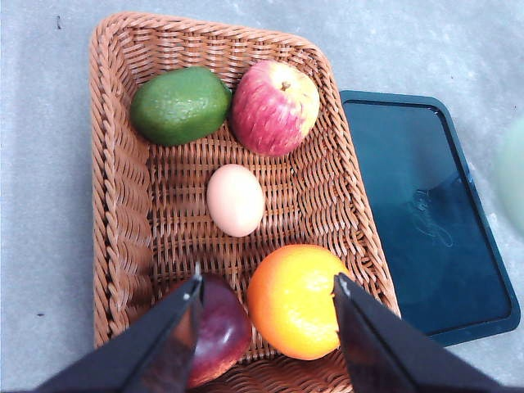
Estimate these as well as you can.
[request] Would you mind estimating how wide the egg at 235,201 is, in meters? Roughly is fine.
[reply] about 0.04 m
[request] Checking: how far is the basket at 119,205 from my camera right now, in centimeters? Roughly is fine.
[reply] about 24 cm
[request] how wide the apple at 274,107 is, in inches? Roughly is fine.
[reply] about 3 in
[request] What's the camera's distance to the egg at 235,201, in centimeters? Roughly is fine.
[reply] about 28 cm
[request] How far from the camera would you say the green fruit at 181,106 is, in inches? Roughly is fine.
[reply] about 11 in
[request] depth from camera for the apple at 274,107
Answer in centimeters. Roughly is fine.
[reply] about 28 cm
